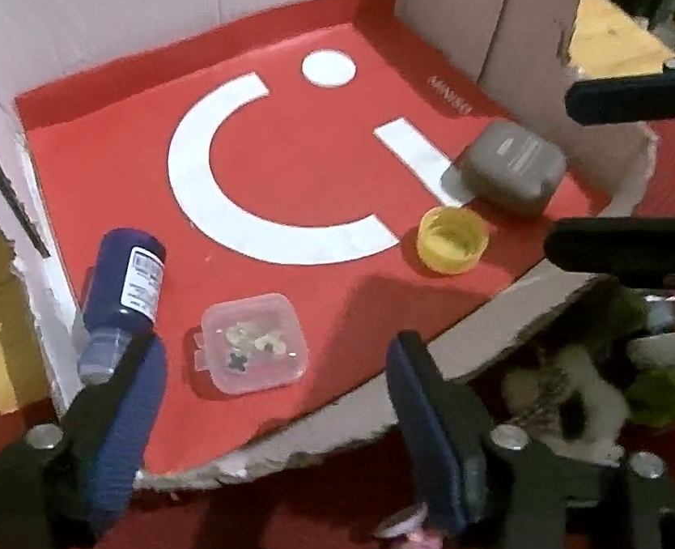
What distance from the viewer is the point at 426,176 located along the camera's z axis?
24.1 cm

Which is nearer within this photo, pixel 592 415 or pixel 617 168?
pixel 592 415

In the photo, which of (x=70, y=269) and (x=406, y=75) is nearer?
(x=70, y=269)

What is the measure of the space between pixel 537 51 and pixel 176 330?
237mm

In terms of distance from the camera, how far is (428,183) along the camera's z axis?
0.239m

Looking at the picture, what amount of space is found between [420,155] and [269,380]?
5.66 inches

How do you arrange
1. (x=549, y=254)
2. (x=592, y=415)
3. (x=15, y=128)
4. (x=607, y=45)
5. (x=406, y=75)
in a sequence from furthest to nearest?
1. (x=607, y=45)
2. (x=406, y=75)
3. (x=15, y=128)
4. (x=592, y=415)
5. (x=549, y=254)

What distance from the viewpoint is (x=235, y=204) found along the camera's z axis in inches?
8.67

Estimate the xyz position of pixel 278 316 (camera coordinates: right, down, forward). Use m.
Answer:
(-0.021, 0.015, 0.176)

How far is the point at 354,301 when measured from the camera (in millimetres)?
200

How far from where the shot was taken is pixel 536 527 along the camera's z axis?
0.200ft

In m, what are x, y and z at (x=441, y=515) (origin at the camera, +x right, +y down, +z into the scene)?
(0.019, 0.042, 0.077)

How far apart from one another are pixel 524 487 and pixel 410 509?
0.099 m

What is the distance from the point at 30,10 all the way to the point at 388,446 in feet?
0.805

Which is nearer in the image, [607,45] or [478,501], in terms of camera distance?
[478,501]

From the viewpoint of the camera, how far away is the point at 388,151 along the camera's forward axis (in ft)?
0.816

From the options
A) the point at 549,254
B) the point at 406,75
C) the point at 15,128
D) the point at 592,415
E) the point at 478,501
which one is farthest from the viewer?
the point at 406,75

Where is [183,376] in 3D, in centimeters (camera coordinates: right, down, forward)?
(-5.6, 3.9, 17.4)

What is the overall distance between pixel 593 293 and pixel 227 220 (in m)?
0.165

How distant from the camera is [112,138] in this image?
9.07 inches

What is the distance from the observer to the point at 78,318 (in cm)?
17.9

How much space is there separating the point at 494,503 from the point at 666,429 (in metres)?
0.177

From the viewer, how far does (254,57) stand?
0.894 ft
